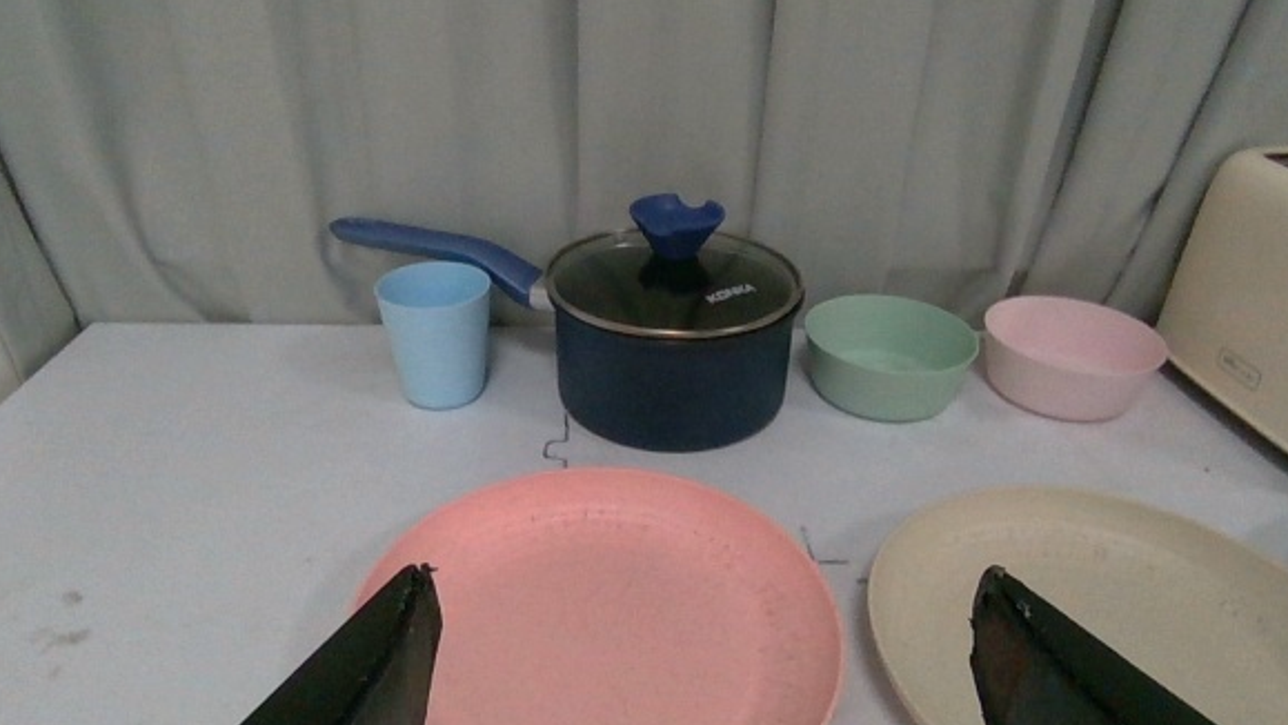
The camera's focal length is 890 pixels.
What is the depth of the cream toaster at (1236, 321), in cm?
60.2
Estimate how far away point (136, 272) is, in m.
0.681
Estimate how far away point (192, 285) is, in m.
0.695
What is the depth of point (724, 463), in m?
0.564
